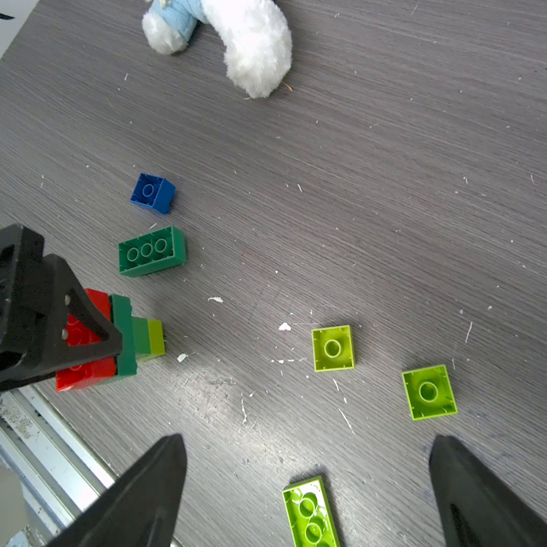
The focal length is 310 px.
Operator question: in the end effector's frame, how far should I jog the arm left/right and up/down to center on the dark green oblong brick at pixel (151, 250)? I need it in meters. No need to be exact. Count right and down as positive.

(-0.16, 0.03)

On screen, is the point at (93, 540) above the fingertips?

no

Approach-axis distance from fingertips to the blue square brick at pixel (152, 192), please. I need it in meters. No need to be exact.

0.26

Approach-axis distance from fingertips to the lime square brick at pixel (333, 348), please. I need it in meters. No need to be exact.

0.14

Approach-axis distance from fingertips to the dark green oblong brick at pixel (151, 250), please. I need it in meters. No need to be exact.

0.22

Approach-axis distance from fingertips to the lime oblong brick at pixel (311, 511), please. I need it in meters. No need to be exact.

0.07

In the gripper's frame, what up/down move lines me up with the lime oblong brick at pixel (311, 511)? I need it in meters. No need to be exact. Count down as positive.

0.17

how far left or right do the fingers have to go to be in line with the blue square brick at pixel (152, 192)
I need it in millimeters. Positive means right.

-170

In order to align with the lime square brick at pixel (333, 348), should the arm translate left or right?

right

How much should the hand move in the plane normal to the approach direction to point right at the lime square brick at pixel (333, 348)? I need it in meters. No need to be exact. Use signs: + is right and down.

(0.01, 0.07)

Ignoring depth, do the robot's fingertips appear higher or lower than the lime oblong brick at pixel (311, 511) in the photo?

higher

